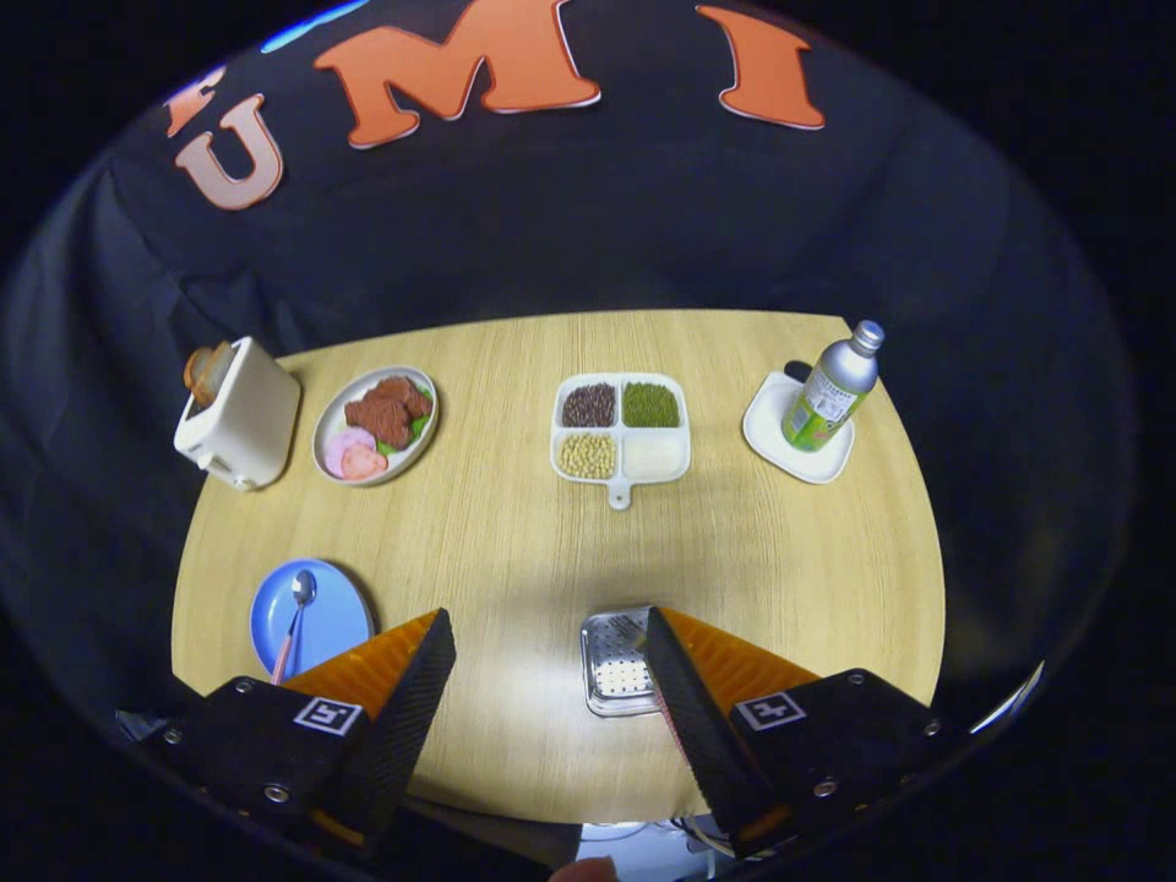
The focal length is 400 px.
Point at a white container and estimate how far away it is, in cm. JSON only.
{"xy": [678, 436], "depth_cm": 44.0}
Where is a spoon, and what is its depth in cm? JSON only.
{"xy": [301, 580], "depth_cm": 40.7}
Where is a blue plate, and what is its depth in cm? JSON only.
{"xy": [335, 622], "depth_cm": 38.2}
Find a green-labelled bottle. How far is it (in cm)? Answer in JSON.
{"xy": [840, 381], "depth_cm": 27.9}
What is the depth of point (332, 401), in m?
0.56
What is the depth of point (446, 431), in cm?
51.9
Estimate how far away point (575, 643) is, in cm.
34.2
